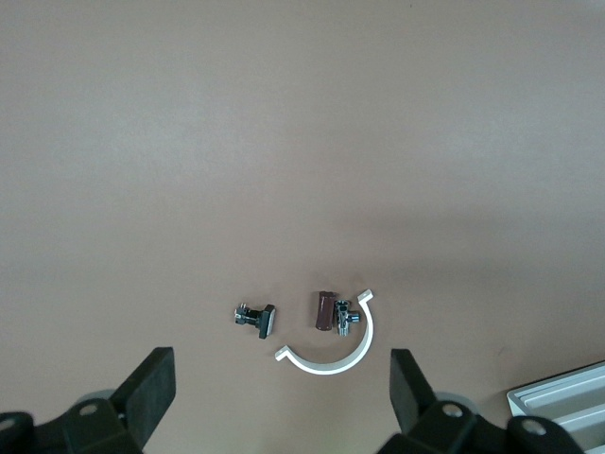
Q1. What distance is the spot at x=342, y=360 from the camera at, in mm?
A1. 642 mm, roughly.

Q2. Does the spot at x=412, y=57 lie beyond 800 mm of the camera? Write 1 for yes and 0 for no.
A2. 0

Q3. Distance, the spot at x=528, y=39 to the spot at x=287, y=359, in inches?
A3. Around 25.9 in.

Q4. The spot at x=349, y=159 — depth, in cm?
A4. The depth is 59.4 cm.

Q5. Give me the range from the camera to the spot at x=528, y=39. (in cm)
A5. Somewhere near 57.1 cm.

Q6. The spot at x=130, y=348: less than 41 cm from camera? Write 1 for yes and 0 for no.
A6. 0

